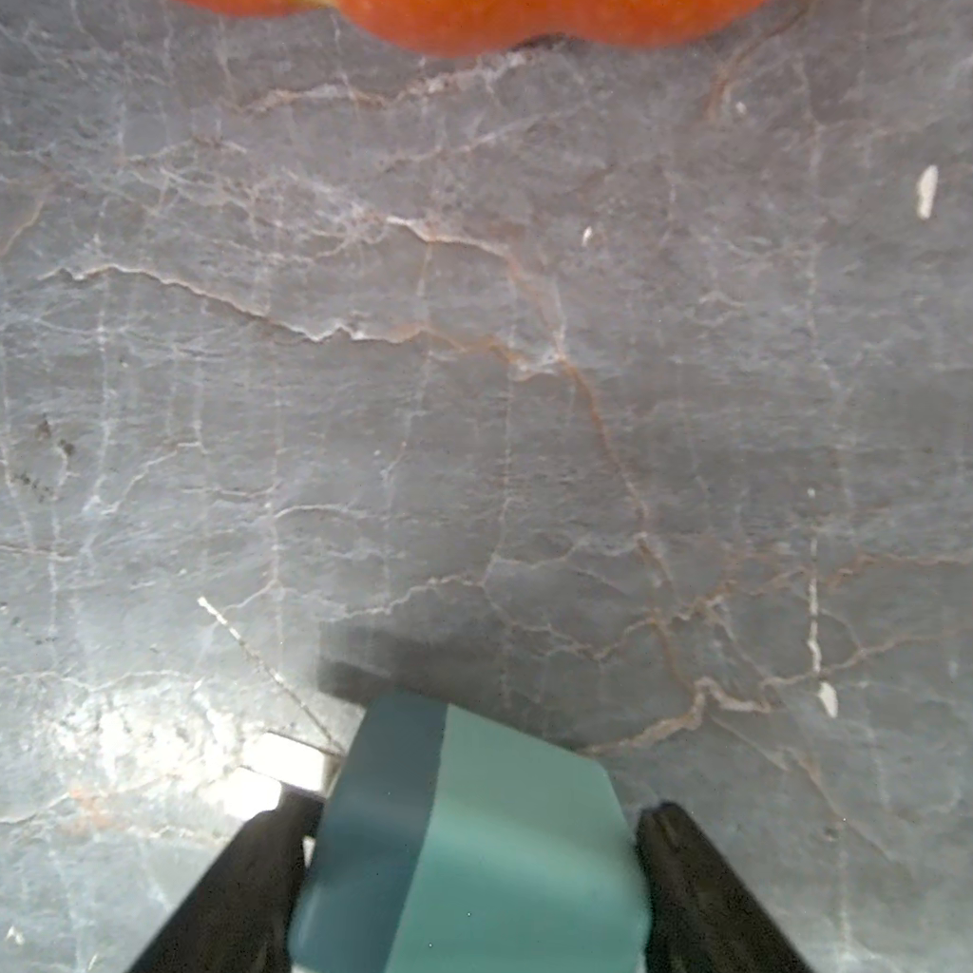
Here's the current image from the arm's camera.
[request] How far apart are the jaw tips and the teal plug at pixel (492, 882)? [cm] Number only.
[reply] 1.1
